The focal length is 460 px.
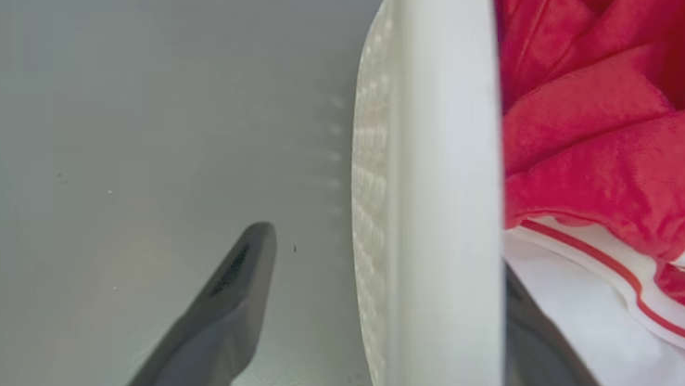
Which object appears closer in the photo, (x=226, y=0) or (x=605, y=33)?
(x=605, y=33)

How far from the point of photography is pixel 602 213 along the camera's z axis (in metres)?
0.124

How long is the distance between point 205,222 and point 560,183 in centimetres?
14.3

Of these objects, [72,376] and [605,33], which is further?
[72,376]

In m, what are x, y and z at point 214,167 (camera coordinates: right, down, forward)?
(-0.056, -0.011, 0.201)

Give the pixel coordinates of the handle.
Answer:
[447,173]

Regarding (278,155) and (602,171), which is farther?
(278,155)

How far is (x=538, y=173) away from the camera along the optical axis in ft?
0.432

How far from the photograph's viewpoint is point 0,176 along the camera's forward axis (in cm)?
19.7

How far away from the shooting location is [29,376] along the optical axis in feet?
0.631

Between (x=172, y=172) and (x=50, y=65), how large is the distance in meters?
0.072

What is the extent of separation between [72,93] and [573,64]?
0.655 ft

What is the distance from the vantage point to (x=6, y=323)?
0.632 feet

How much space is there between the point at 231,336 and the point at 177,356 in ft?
0.036

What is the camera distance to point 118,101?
0.656 feet

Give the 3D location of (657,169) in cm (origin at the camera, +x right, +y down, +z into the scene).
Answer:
(8.4, -0.6, 11.7)

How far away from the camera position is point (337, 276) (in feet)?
0.677

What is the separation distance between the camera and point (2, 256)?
0.194 m
